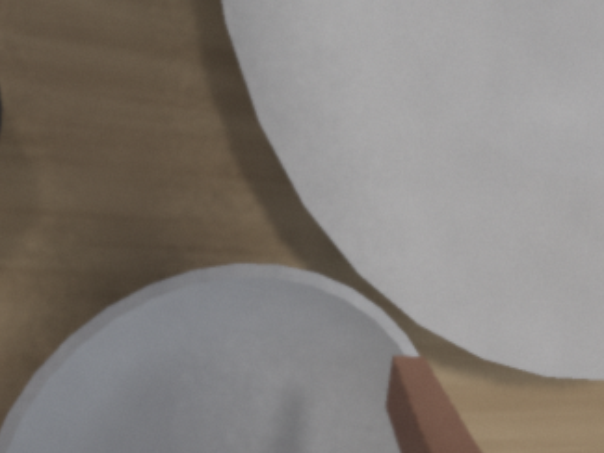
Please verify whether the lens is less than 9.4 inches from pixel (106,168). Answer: yes
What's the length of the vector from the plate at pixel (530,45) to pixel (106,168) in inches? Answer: 4.7
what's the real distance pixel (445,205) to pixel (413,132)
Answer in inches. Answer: 0.8
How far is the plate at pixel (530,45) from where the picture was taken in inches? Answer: 8.3
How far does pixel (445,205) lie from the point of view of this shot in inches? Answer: 7.8
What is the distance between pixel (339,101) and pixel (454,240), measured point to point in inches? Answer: 2.0
